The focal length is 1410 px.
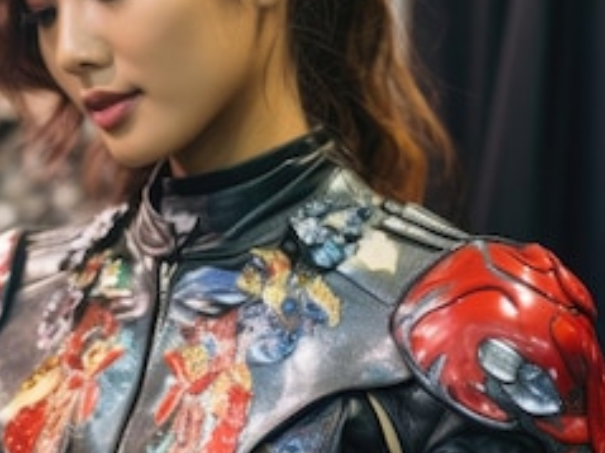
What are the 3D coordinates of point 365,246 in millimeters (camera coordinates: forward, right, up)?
(1119, 49, -16)

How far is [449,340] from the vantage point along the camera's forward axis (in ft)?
3.41

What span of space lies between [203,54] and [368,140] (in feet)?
0.82

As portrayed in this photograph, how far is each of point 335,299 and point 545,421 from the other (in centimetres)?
19

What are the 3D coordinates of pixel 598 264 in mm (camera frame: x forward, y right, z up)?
(1695, 342, -45)

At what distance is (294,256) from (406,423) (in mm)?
170

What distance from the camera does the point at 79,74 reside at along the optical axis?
1104mm

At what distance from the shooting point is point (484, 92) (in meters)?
1.89

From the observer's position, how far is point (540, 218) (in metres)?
1.77

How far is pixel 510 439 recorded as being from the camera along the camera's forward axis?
1.02m

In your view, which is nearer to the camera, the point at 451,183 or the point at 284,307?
the point at 284,307

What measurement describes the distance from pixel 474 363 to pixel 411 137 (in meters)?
0.36

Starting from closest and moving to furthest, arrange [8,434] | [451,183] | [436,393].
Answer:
[436,393], [8,434], [451,183]

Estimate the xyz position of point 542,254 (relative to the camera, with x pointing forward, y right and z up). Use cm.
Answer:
(112, 18, -2)

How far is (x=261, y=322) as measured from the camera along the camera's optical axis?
1.12m

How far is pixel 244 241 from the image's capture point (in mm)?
1163

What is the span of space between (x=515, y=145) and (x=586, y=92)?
0.10 meters

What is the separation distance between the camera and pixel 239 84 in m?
1.15

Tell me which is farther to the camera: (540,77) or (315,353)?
(540,77)

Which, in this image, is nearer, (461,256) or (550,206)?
(461,256)

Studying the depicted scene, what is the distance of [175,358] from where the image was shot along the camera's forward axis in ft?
3.77

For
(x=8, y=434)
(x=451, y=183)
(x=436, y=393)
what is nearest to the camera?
(x=436, y=393)

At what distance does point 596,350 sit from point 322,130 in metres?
0.30
